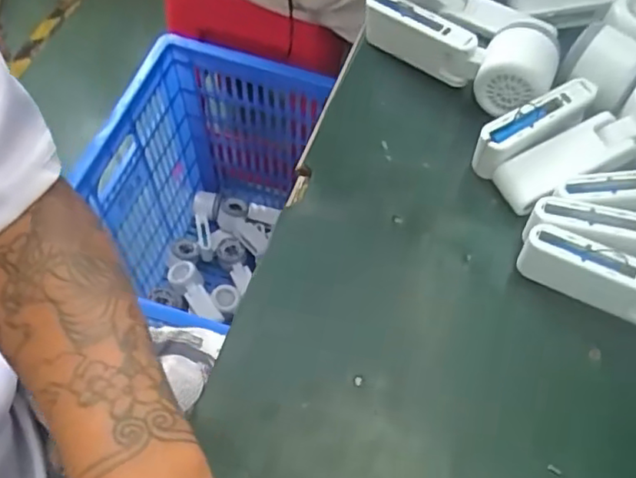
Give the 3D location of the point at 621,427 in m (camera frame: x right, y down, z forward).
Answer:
(0.195, 0.121, 0.367)

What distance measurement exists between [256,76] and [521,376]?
757 millimetres

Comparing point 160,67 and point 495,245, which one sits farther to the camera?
point 160,67

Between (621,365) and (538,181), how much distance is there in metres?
0.144

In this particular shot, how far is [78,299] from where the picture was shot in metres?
0.315

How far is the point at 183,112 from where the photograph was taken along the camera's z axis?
3.721ft

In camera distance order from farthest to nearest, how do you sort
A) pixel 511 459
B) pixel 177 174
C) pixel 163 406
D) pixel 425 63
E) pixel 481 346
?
1. pixel 177 174
2. pixel 425 63
3. pixel 481 346
4. pixel 511 459
5. pixel 163 406

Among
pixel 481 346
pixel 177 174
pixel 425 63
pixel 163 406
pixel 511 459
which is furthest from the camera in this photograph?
pixel 177 174

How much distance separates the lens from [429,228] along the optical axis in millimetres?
448

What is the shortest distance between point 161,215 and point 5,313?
34.89 inches

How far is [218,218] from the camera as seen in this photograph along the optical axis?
4.183 ft

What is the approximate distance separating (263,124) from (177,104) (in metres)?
0.153

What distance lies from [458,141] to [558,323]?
6.47 inches

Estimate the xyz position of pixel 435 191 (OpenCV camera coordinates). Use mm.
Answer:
(92, -35, 471)

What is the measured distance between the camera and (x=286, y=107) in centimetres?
104.9

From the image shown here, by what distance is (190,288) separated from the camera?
118.9 centimetres

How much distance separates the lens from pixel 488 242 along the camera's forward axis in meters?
0.443

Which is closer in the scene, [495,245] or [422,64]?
[495,245]

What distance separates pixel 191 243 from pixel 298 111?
1.240ft

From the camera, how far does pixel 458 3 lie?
534 mm

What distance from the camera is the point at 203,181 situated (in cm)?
130.6

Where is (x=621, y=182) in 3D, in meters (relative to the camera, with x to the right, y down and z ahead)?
(0.216, -0.039, 0.426)

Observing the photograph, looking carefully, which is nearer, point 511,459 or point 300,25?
point 511,459
